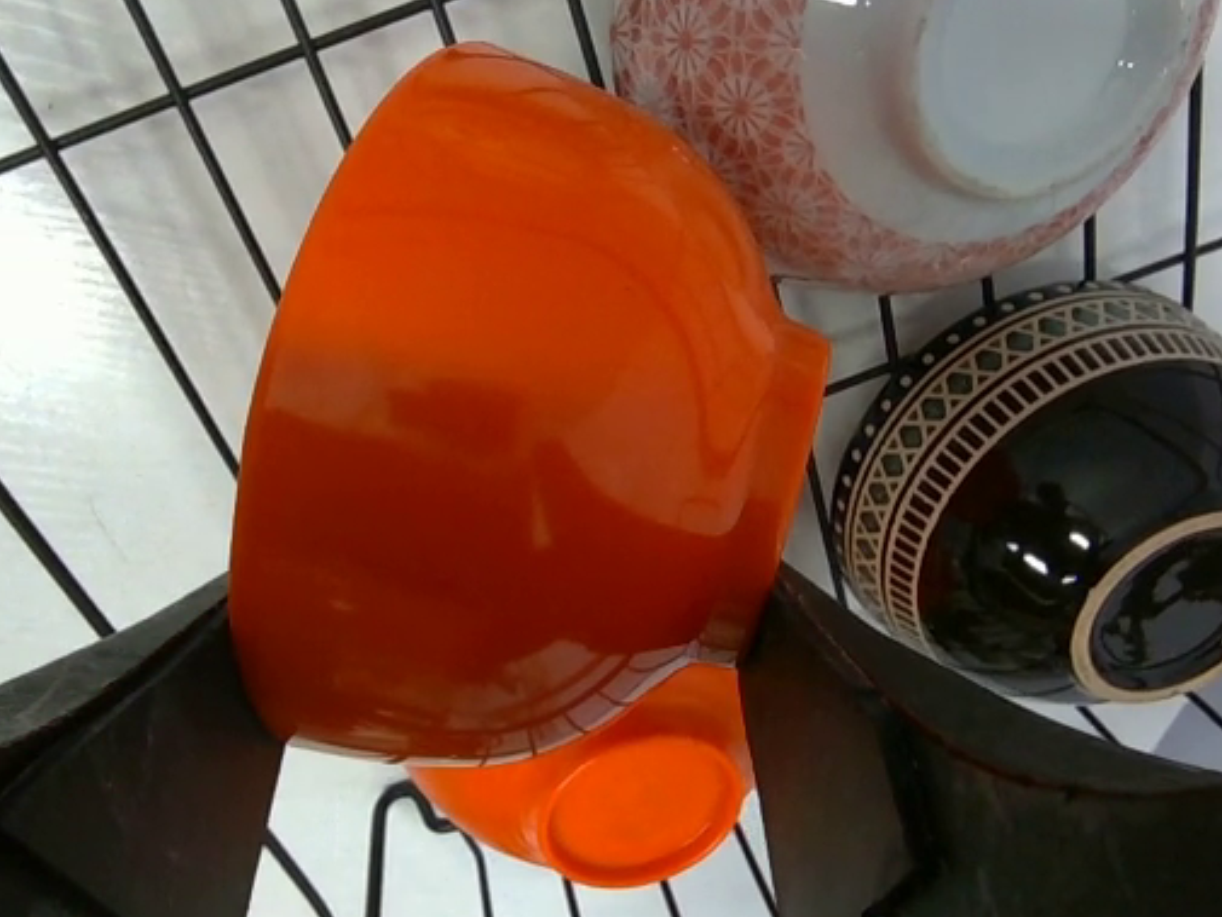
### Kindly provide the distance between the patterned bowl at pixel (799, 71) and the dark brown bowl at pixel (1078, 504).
approx. 11.3cm

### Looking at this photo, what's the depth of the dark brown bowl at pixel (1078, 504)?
approx. 20.2cm

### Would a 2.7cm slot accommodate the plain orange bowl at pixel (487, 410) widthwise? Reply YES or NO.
NO

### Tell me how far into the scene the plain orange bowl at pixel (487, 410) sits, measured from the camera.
approx. 10.3cm

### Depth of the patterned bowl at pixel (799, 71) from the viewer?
approx. 15.7cm

